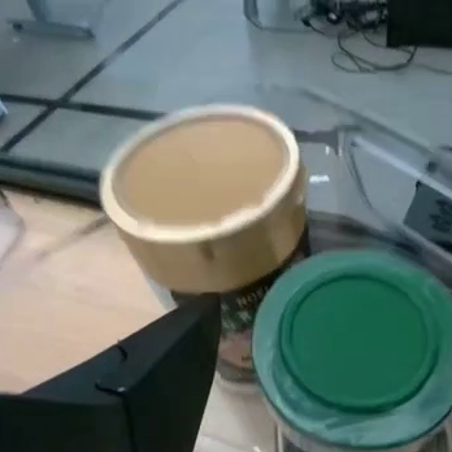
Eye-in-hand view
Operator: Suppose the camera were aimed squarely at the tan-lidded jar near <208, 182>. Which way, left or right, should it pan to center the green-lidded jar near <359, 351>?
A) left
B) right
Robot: B
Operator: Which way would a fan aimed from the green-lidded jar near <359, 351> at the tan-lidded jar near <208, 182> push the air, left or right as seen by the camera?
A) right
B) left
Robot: B
